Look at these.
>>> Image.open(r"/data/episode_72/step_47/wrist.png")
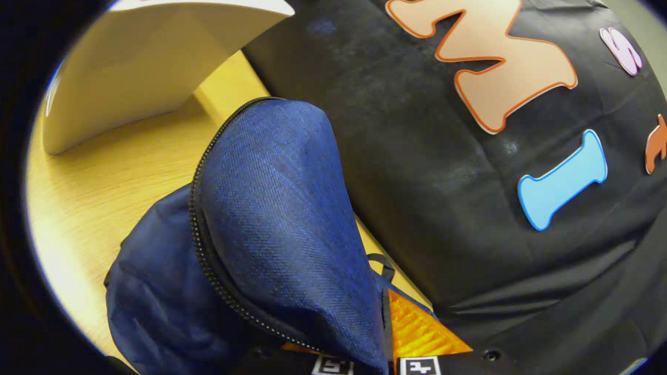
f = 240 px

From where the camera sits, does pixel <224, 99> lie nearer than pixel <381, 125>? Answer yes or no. yes
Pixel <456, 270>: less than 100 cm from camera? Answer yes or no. yes
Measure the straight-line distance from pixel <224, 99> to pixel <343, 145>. 23.8 cm
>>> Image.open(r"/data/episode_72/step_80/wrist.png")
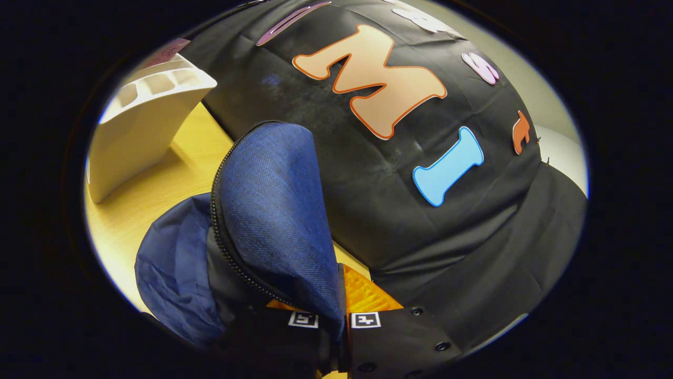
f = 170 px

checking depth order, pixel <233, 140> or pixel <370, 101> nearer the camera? pixel <370, 101>
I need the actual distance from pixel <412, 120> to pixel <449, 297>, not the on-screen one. 75.7 cm
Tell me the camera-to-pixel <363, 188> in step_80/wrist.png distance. 43.5 cm
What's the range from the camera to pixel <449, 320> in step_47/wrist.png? 48.9 cm
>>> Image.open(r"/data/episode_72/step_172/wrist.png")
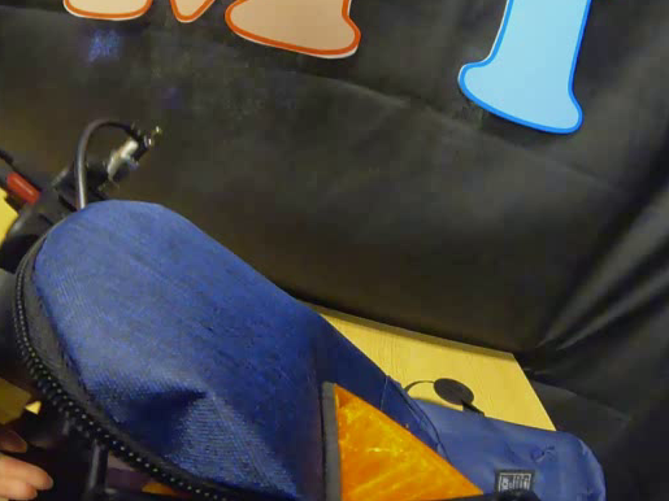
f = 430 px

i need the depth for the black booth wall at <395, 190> 43.7 cm
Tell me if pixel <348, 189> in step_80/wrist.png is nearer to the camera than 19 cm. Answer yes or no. no
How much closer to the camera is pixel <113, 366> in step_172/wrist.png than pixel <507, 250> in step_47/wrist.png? 29.4 cm
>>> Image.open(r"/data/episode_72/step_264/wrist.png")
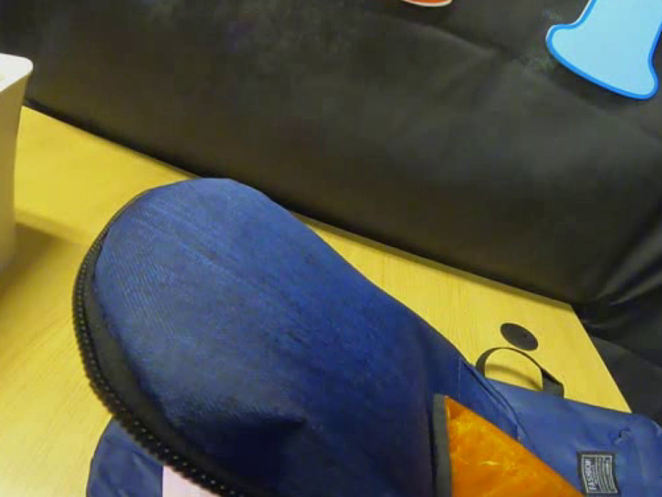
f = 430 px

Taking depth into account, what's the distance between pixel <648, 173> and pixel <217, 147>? 54.0 cm
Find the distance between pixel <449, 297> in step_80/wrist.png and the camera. 44.7 cm
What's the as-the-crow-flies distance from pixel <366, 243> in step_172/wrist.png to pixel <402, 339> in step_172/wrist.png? 14.9 cm
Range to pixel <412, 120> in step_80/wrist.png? 37.0 cm
